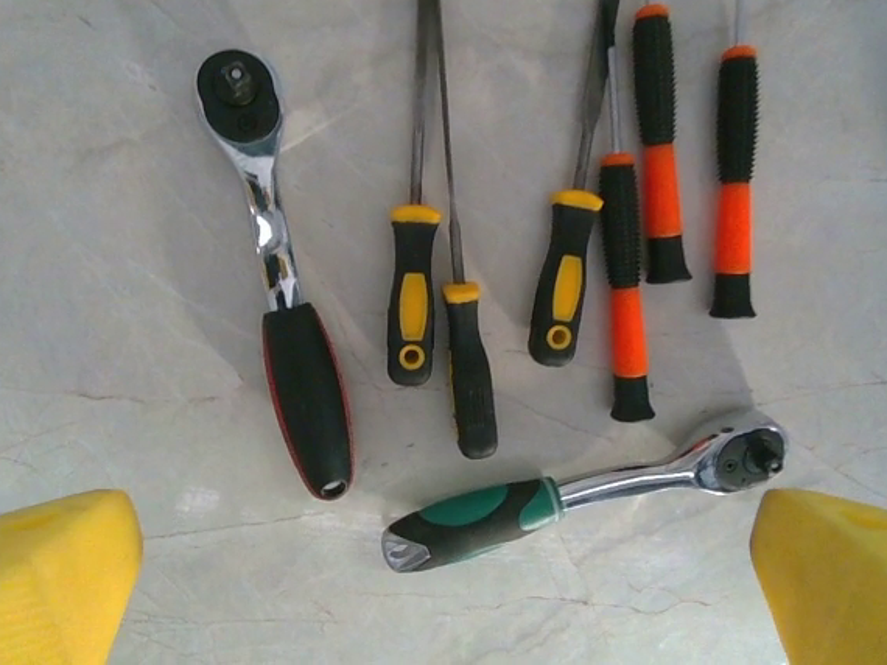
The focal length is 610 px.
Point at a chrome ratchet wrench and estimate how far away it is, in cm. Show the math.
Pixel: (237, 84)
Edges: (228, 50), (325, 499)
Span in the image = sqrt((325 - 228)^2 + (499 - 50)^2) = 459 px
Physical span: about 14.7 cm
Distance = focal length * physical span / span in the image = 610 * 14.7 / 459 = 19.5 cm
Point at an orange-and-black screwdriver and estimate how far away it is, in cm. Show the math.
Pixel: (738, 66)
Edges: (718, 117), (757, 118)
Span in the image = sqrt((757 - 718)^2 + (118 - 117)^2) = 39 px
Physical span: about 1.3 cm
Distance = focal length * physical span / span in the image = 610 * 1.3 / 39 = 20.3 cm
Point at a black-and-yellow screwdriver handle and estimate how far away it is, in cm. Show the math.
Pixel: (559, 299)
Edges: (547, 365), (579, 191)
Span in the image = sqrt((579 - 547)^2 + (365 - 191)^2) = 177 px
Physical span: about 6.1 cm
Distance = focal length * physical span / span in the image = 610 * 6.1 / 177 = 21.0 cm
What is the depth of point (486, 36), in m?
0.208
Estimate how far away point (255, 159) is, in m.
0.193
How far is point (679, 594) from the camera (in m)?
0.244
